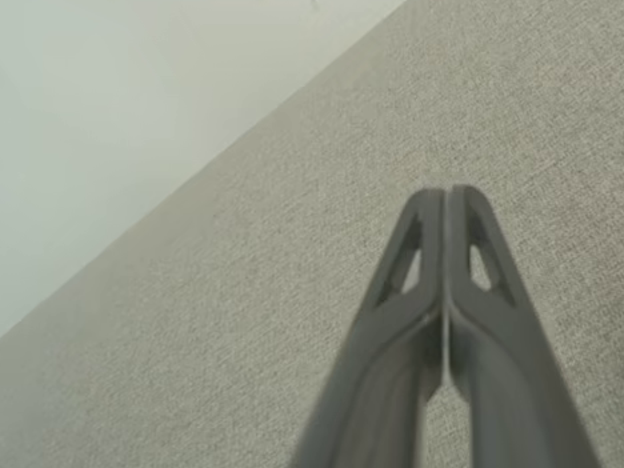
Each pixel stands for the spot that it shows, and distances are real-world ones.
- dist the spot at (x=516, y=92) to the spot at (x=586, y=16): 1.7 inches
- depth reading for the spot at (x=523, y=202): 8.3 inches
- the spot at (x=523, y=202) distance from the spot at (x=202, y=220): 9.9 inches
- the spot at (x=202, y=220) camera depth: 16.7 inches
